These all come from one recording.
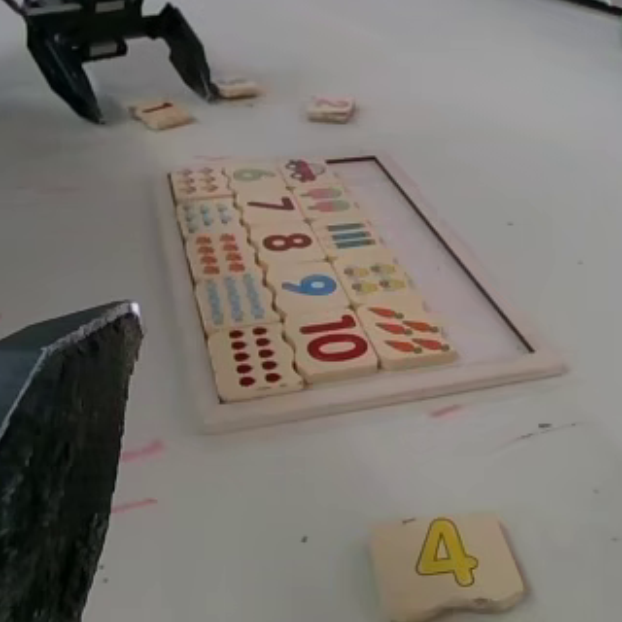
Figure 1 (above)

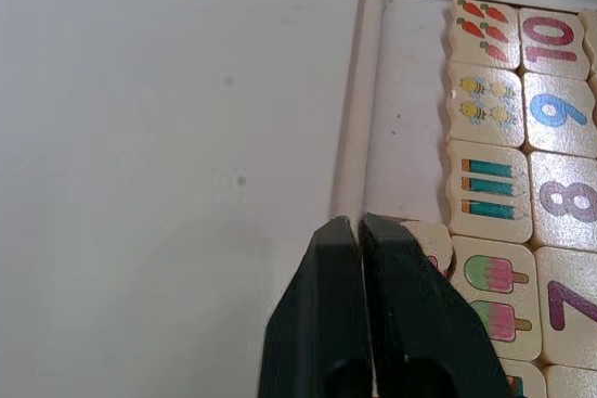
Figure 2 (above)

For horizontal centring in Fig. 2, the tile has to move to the left.
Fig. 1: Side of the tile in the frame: right.
